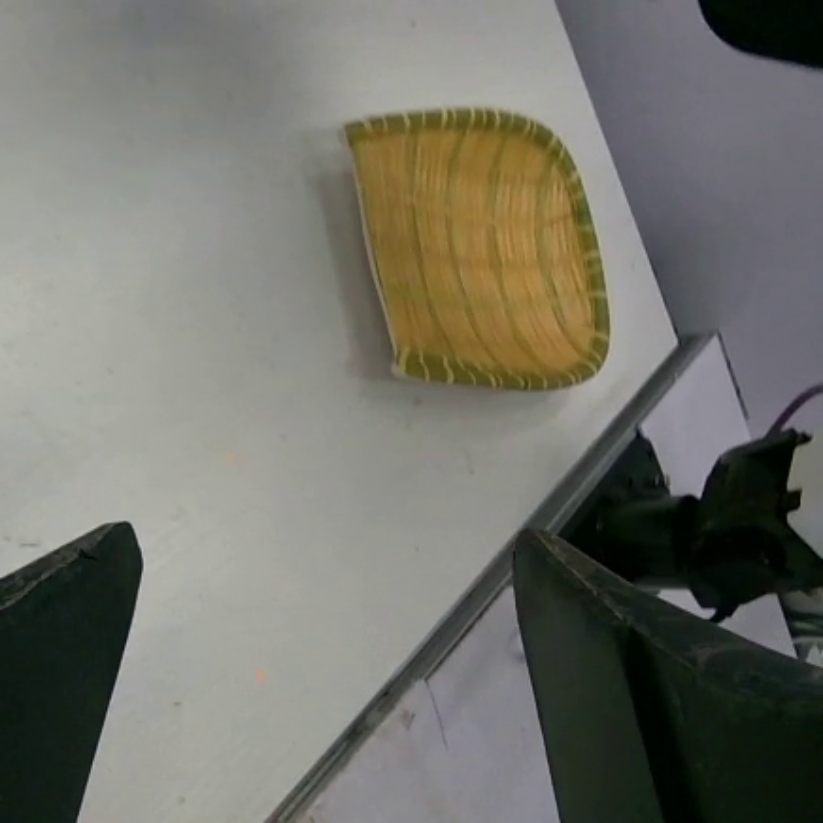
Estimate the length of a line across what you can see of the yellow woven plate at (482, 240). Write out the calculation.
Real size ≈ 15.8 cm
Opposite edges: (456, 110), (510, 387)
Size in the image = √((510 - 456)² + (387 - 110)²) = 282 px
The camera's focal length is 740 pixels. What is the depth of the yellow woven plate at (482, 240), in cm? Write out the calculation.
Distance from the camera = focal length × real size / size in the image = 740 × 15.8 / 282 = 41.5 cm
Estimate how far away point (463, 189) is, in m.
0.437
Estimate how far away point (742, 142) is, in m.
0.587
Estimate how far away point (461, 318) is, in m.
0.418
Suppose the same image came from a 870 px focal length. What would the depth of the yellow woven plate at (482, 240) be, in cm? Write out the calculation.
Distance from the camera = focal length × real size / size in the image = 870 × 15.8 / 282 = 48.7 cm
